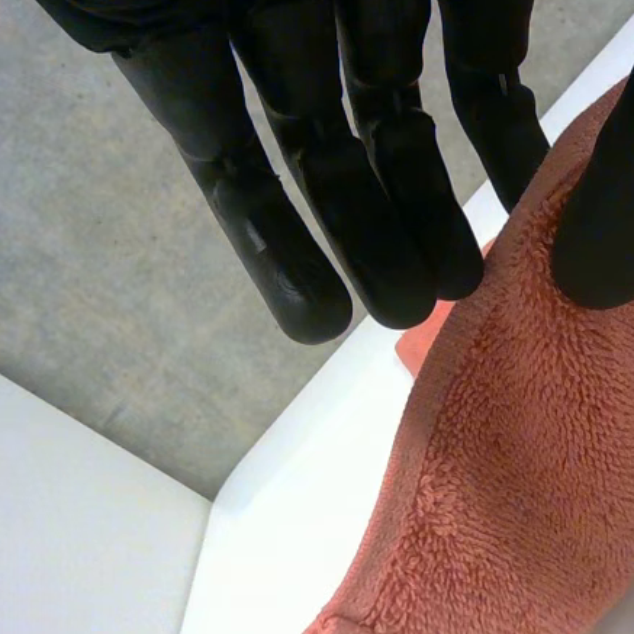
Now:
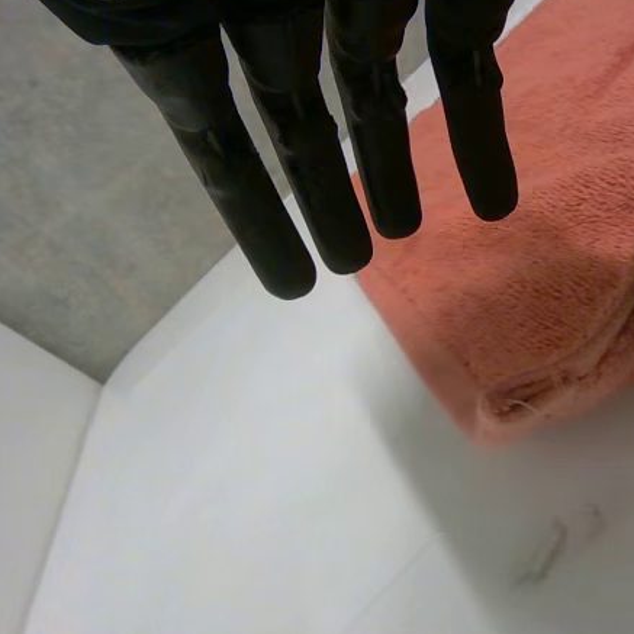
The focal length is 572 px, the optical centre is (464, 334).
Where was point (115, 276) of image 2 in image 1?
[221, 398]
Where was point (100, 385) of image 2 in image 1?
[210, 501]
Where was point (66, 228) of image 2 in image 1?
[179, 359]
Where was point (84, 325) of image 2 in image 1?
[196, 446]
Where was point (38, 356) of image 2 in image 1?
[157, 479]
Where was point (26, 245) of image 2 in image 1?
[147, 378]
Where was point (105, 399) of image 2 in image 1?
[214, 519]
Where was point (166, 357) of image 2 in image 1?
[267, 480]
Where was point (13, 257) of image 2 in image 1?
[136, 389]
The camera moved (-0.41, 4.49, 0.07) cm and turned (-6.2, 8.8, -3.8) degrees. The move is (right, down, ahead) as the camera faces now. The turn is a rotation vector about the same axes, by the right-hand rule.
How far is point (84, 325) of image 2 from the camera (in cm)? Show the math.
Match in image 1: (196, 446)
Lens distortion: small
Corrected for the turn = (196, 446) rotated by (6.2, -8.8, 3.8) degrees = (79, 368)
Parallax in y = 368 - 325 = 43 px
Pixels from centre = 368 - 334 = 34 px
Depth = (focal length * move down - pixels from centre * move ahead) / parallax = (572 * 4.49 - 34 * 0.07) / 43 = (2568.28 - 2.38) / 43 = 2565.9 / 43 = 59.7 cm
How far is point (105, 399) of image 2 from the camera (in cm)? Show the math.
Match in image 1: (214, 519)
Lens distortion: small
Corrected for the turn = (214, 519) rotated by (6.2, -8.8, 3.8) degrees = (99, 445)
Parallax in y = 445 - 399 = 46 px
Pixels from centre = 445 - 334 = 111 px
Depth = (focal length * move down - pixels from centre * move ahead) / parallax = (572 * 4.49 - 111 * 0.07) / 46 = (2568.28 - 7.77) / 46 = 2560.51 / 46 = 55.7 cm
